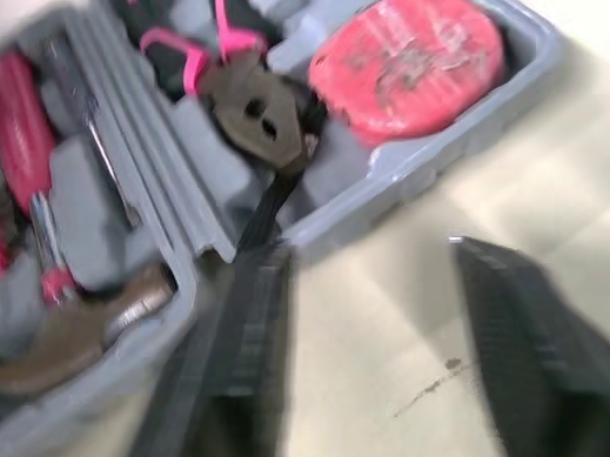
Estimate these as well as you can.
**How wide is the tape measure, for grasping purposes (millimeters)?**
Probably around 54 millimetres.

